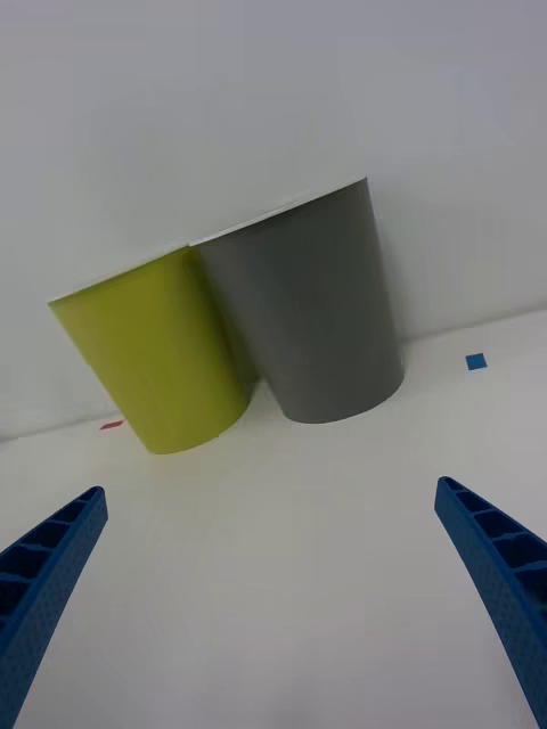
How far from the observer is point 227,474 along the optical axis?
0.473 m

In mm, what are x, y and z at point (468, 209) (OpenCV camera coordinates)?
(236, -188, 532)

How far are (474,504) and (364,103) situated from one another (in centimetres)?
50.2

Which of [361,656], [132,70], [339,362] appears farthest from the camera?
[132,70]

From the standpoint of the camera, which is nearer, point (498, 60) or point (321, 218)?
point (321, 218)

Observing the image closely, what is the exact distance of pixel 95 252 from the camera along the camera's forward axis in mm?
655

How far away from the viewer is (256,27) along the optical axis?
48.9 cm

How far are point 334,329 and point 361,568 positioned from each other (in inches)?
8.92

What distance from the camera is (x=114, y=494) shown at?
0.522 metres

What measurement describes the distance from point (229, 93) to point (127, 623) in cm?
55.4

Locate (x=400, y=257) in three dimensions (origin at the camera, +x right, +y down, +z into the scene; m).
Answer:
(0.165, -0.138, 0.573)

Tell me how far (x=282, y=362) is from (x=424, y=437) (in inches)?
6.35

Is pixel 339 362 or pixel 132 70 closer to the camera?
pixel 339 362

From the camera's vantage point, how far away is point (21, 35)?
53.9cm

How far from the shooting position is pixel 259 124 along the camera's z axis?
1.753 ft

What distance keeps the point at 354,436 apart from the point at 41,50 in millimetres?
593

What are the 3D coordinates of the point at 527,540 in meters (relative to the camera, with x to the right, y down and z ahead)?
(0.067, 0.046, 0.117)

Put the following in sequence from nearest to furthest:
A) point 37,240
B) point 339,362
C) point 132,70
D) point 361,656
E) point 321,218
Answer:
1. point 361,656
2. point 321,218
3. point 339,362
4. point 132,70
5. point 37,240

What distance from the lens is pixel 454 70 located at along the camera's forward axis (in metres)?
0.474

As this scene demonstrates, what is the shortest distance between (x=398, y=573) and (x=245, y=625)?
0.106 metres

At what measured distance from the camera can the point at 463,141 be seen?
0.502m

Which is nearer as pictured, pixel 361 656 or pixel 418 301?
pixel 361 656

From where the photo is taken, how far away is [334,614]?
27.7 centimetres
